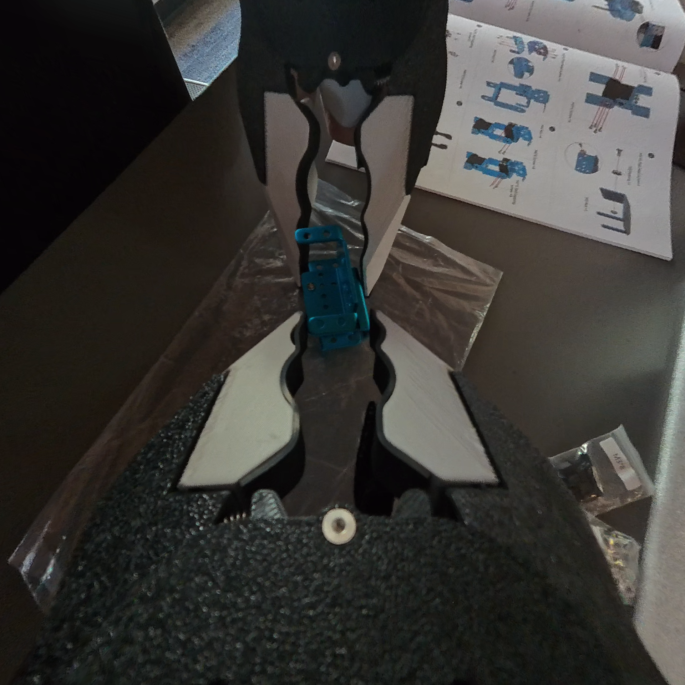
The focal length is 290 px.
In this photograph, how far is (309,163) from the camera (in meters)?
0.162

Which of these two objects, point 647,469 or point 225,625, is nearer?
point 225,625

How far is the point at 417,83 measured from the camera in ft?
0.423

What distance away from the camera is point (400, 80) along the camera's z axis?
0.425 feet

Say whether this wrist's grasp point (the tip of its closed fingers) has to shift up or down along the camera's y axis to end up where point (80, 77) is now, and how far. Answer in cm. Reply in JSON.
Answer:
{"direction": "up", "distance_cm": 15.1}

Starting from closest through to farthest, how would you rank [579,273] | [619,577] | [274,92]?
[274,92], [619,577], [579,273]

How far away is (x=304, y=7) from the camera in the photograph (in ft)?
0.398

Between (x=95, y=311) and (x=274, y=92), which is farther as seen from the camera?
(x=95, y=311)

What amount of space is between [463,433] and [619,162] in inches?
12.98

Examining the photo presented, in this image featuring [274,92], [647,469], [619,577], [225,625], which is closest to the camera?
[225,625]

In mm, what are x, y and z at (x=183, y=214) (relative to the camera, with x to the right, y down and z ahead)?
(-118, -94, 213)

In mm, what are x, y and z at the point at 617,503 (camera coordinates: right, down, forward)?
(168, 99, 176)

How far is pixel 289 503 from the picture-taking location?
0.168m

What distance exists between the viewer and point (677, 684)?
153 mm

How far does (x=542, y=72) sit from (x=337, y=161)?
0.717 ft

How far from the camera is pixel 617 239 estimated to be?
231 millimetres

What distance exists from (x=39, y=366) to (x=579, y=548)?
0.265 metres

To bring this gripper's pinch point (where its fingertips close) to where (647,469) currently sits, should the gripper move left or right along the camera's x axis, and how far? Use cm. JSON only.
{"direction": "right", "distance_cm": 19.8}

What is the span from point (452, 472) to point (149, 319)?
0.666 feet

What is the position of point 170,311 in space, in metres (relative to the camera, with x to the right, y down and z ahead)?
(-0.116, -0.020, 0.193)

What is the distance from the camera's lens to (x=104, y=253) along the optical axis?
7.90 inches

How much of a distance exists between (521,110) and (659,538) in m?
0.339

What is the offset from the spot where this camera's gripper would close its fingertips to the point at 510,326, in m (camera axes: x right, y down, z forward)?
(0.121, 0.004, 0.054)

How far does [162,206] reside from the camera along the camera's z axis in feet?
0.700

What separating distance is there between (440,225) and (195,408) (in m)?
0.216

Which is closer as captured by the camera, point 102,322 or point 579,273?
point 102,322

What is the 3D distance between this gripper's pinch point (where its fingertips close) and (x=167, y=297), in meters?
0.127
